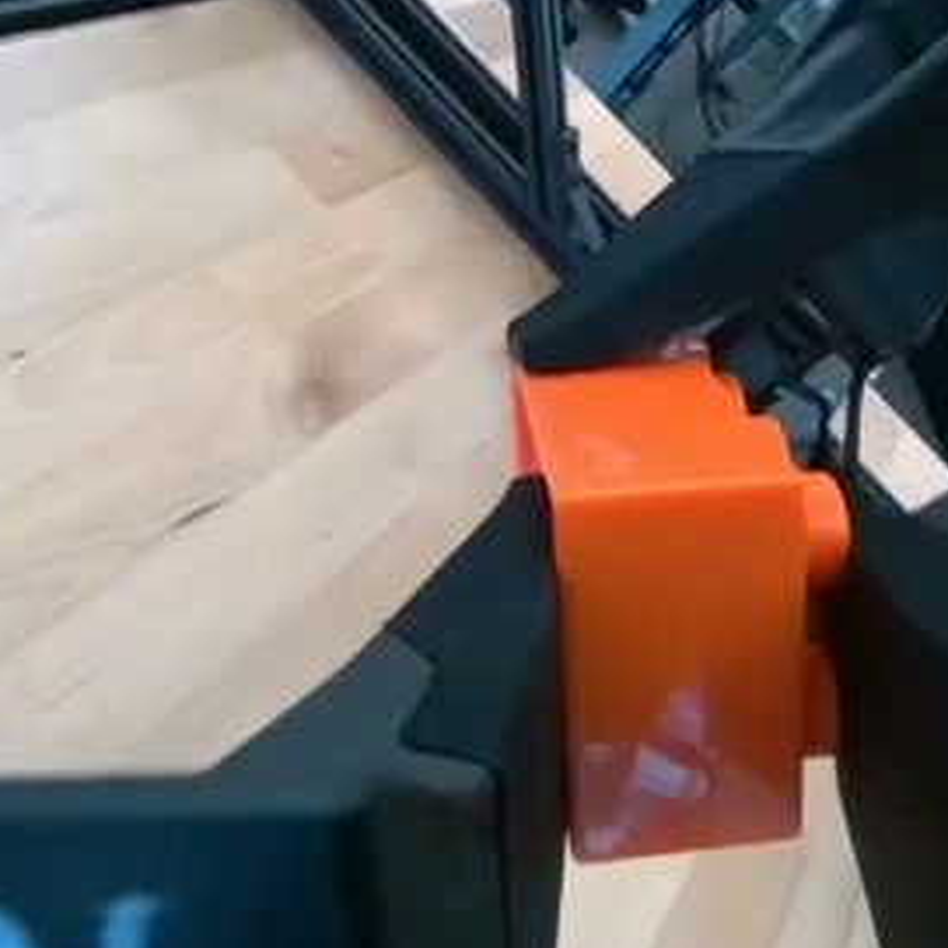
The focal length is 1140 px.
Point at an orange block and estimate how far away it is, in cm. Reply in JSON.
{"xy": [673, 613], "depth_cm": 8.8}
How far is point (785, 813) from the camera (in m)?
0.091
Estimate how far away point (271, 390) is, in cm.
49.0
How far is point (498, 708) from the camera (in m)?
0.065
